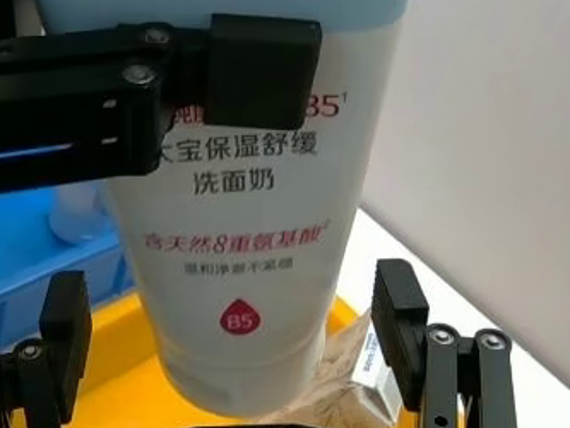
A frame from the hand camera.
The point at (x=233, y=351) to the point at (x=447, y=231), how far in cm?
~46.4 centimetres.
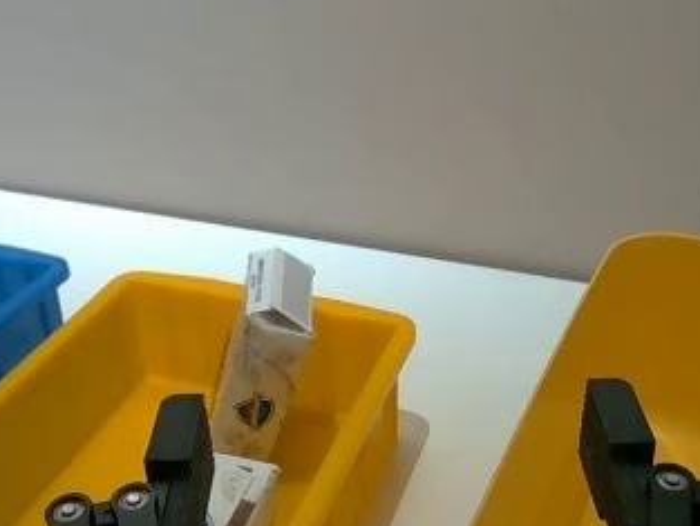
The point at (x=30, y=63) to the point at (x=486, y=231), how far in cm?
~38.6 centimetres.
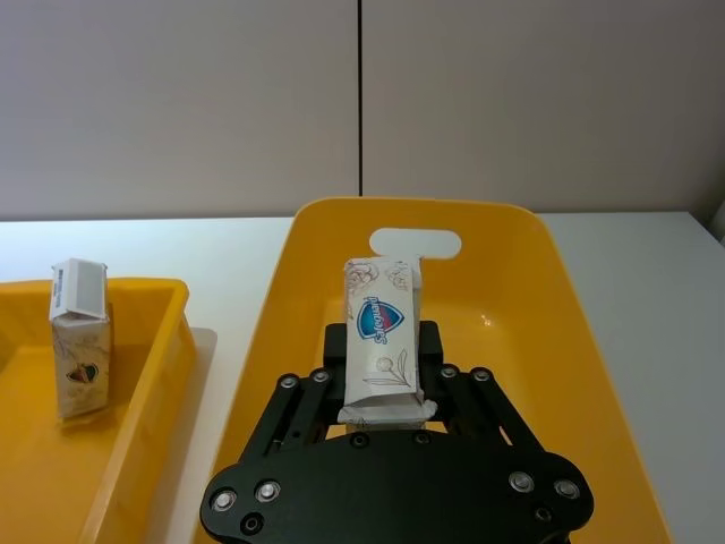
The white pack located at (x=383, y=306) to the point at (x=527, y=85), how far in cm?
~41.7 centimetres.
